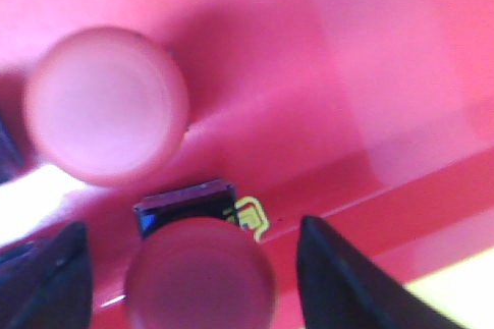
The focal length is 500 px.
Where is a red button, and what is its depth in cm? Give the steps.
Pixel: (201, 280)
Endpoints: (126, 294), (274, 294)
Size in the image = 274 - 126 = 148 px
Physical size ~ 3.7 cm
Depth = focal length * physical size / size in the image = 500 * 3.7 / 148 = 12.5 cm
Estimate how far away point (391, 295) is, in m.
0.081
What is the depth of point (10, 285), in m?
0.085
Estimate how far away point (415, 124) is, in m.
0.202
